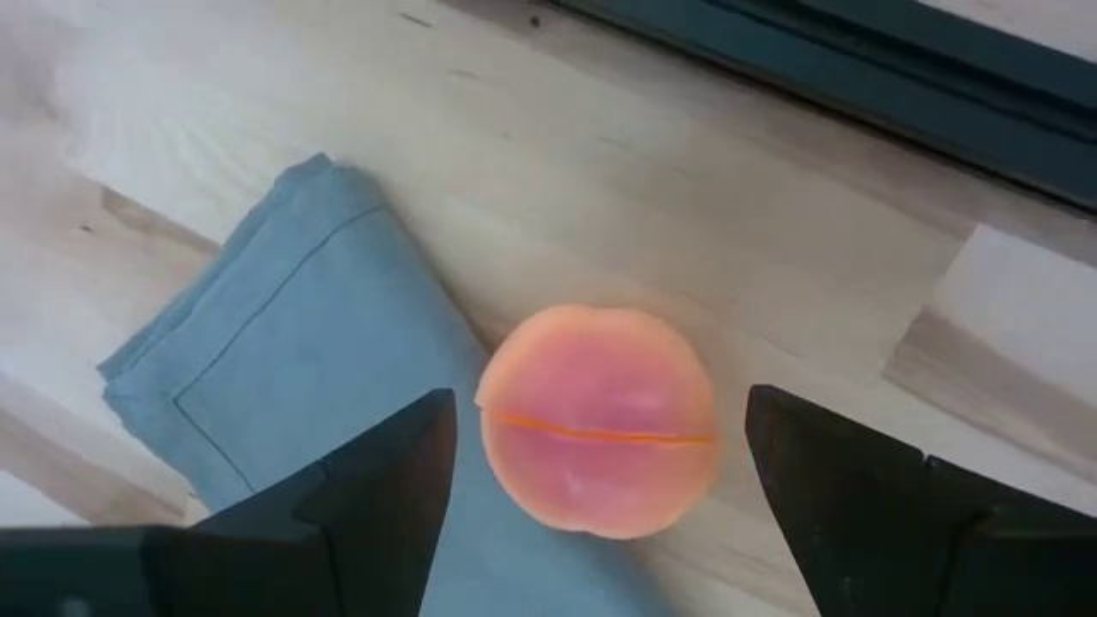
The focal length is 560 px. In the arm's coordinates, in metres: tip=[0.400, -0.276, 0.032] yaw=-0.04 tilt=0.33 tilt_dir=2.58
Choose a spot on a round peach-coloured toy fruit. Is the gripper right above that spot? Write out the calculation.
Round peach-coloured toy fruit: pixel (595, 388)
Where the gripper would land: (604, 404)
Error right in the picture ~ -0.002 m
Error up in the picture ~ 0.003 m
Picture right, in the arm's axes = (cos(yaw), sin(yaw)) = (cos(-0.04), sin(-0.04)) = (0.999, -0.040)
Picture up, in the arm's axes = (-sin(yaw), cos(yaw)) = (0.040, 0.999)
Move = error right * picture right + error up * picture up = -0.002 * (0.999, -0.040) + 0.003 * (0.040, 0.999) = (-0.002, 0.003) m
New position = tip + move = (0.400, -0.276) + (-0.002, 0.003) = (0.398, -0.273) m
Length of the move = sqrt((-0.002)**2 + 0.003**2) = 0.004 m
Lined up (within 0.02 m)? 0.004 < 0.02, so yes
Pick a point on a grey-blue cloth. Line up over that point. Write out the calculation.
Grey-blue cloth: pixel (314, 333)
Where the gripper would land: (604, 404)
Error right in the picture ~ -0.084 m
Error up in the picture ~ 0.004 m
Picture right, in the arm's axes = (cos(yaw), sin(yaw)) = (cos(-0.04), sin(-0.04)) = (0.999, -0.040)
Picture up, in the arm's axes = (-sin(yaw), cos(yaw)) = (0.040, 0.999)
Move = error right * picture right + error up * picture up = -0.084 * (0.999, -0.040) + 0.004 * (0.040, 0.999) = (-0.084, 0.007) m
New position = tip + move = (0.400, -0.276) + (-0.084, 0.007) = (0.316, -0.269) m
Length of the move = sqrt((-0.084)**2 + 0.007**2) = 0.084 m
Lined up before the move (within 0.02 m)? 0.084 >= 0.02, so no
